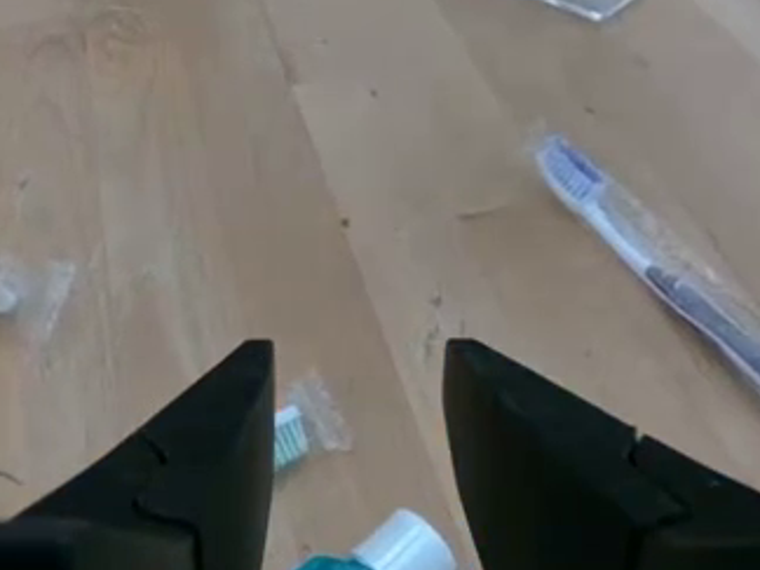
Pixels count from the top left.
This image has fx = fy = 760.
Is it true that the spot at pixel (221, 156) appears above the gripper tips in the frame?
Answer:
yes
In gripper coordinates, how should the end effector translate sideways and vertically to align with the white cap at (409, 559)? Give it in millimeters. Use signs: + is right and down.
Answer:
+21, +93
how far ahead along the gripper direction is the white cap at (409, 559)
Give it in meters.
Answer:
0.061
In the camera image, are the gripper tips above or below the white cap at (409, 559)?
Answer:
above
